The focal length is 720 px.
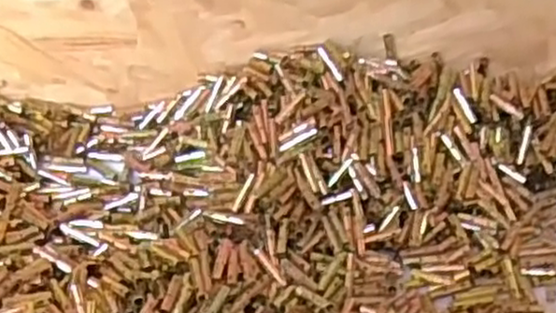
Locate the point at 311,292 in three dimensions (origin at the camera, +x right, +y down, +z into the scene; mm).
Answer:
(30, 120, 632)

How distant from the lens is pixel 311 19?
75.9 cm

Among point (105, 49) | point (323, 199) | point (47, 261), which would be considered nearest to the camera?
point (47, 261)

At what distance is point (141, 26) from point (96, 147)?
13.7 cm

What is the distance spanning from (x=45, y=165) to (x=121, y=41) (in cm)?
15.2

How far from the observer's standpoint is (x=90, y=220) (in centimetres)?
68.8

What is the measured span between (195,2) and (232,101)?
0.339 ft

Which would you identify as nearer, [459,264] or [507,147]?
[459,264]

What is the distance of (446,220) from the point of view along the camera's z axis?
703 millimetres

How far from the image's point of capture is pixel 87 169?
2.514 feet

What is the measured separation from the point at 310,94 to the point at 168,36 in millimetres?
159

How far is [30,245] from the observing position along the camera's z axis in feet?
2.113

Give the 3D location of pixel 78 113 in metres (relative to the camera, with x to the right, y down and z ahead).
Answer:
(-0.217, -0.046, 0.785)

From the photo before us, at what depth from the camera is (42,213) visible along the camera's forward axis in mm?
680

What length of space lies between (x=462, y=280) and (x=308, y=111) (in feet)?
0.711

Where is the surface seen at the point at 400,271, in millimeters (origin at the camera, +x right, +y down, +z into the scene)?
(112, 106, 663)

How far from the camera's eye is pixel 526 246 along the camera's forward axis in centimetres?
70.5

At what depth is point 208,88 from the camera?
0.766 metres

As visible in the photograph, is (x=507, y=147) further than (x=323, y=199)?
Yes

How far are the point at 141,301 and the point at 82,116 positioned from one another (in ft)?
0.936

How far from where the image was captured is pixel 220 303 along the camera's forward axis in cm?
57.8

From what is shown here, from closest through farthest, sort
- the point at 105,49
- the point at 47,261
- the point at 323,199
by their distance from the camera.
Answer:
the point at 47,261, the point at 323,199, the point at 105,49
